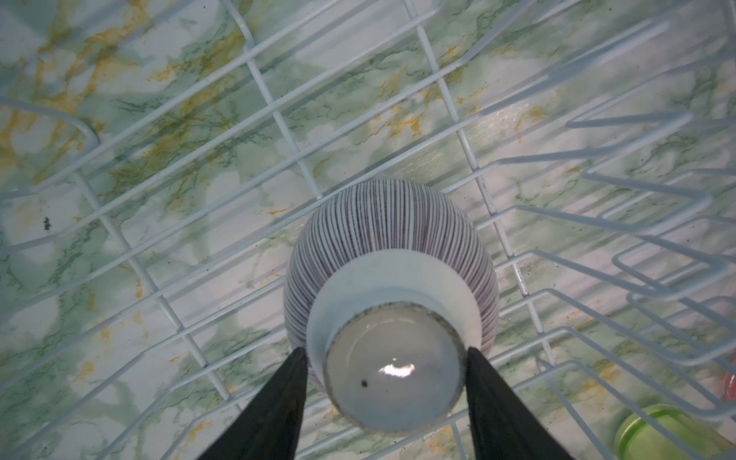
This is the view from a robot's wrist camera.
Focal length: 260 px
Q: What distance separates the spot at pixel [365, 368] from the camera?
A: Maybe 88 mm.
Q: What distance separates the spot at pixel [421, 326] from the camera?
A: Maybe 85 mm.
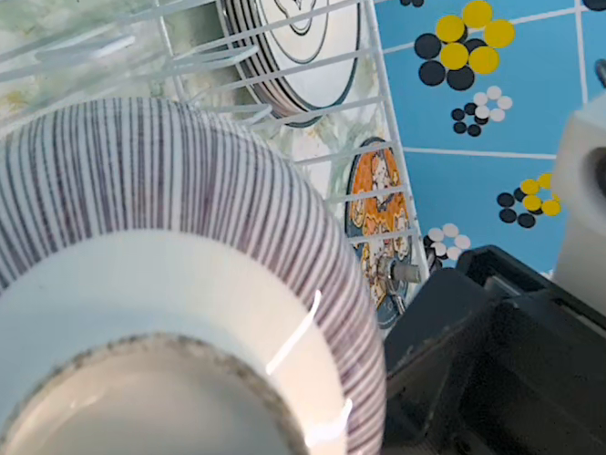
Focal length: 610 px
Q: What distance separates the spot at pixel [478, 453] from the camera?
A: Maybe 236 mm.
Q: What distance separates the spot at pixel [445, 126] from the camera?
A: Maybe 753 mm.
